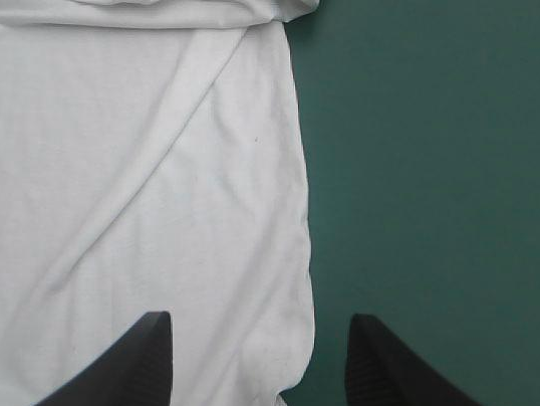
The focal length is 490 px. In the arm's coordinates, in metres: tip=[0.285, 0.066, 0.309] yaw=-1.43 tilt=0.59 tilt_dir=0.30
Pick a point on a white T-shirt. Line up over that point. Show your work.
White T-shirt: at (119, 175)
Going straight down, the gripper lands at: (286, 336)
Error right in the picture ≈ -0.125 m
Error up in the picture ≈ 0.116 m
Picture right, in the arm's axes = (cos(yaw), sin(yaw)) = (cos(-1.43), sin(-1.43)) = (0.140, -0.990)
Picture up, in the arm's axes = (-sin(yaw), cos(yaw)) = (0.990, 0.140)
Move = error right · picture right + error up · picture up = -0.125 · (0.140, -0.990) + 0.116 · (0.990, 0.140) = (0.097, 0.140) m
New position = tip + move = (0.285, 0.066) + (0.097, 0.140) = (0.382, 0.206) m
Length of the move = √(0.097² + 0.140²) = 0.170 m
Lined up before moving (within 0.02 m)? 0.170 ≥ 0.02, so no
